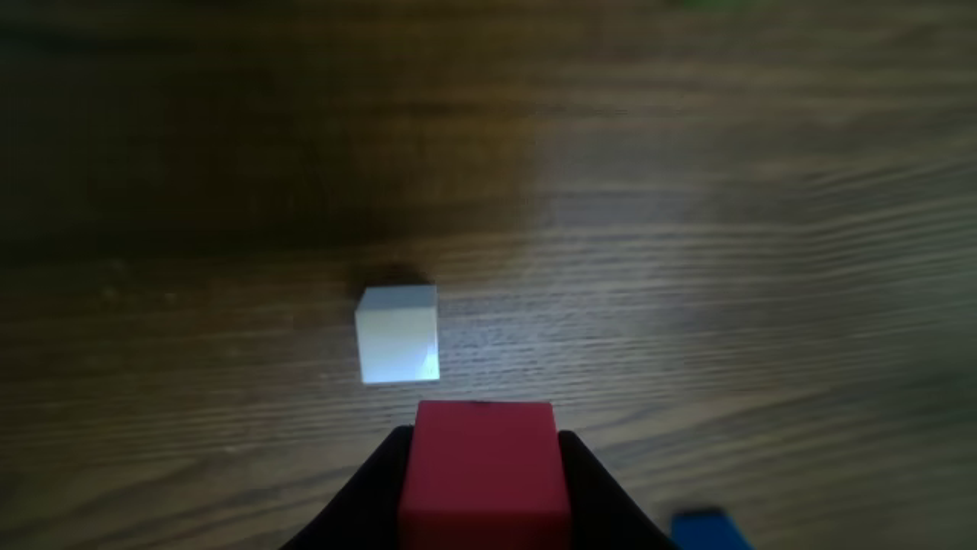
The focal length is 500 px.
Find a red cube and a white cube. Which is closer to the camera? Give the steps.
Red cube: at (486, 482), depth ≈ 7.6 cm
White cube: at (399, 335), depth ≈ 15.9 cm
Depths: 7.6 < 15.9
Closer to the camera: red cube
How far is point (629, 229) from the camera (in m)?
0.18
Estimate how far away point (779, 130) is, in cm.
18.1
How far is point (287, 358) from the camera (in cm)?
18.6
